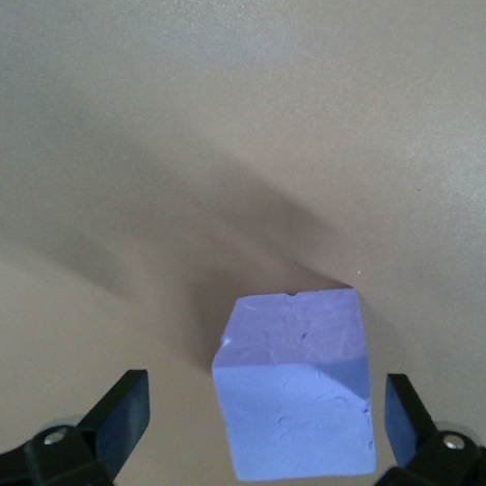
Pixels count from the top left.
In the camera on the hand, the purple block is how much up or down from the gripper center line? (Unit: centimetres) A rough figure will do.
up by 2 cm

how far is the purple block off the gripper centerline, left or right? (Unit: centimetres) A rough figure will do.
right by 1 cm

Estimate the camera's range to the purple block. (Unit: centimetres) A rough figure will do.
15 cm

